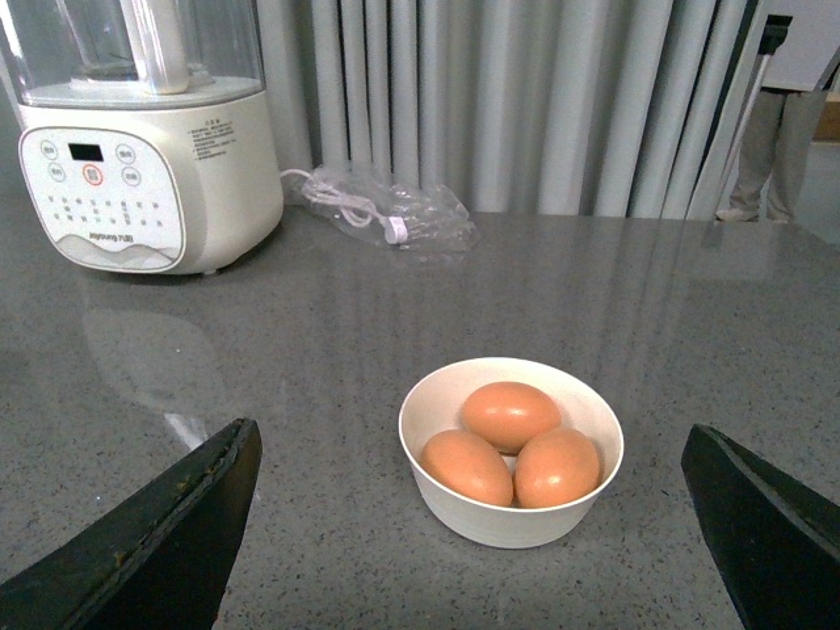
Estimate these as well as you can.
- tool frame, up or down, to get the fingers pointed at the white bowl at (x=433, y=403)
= down
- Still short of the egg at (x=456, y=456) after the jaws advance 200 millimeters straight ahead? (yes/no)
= No.
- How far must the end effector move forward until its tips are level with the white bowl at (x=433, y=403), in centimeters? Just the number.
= 16.9
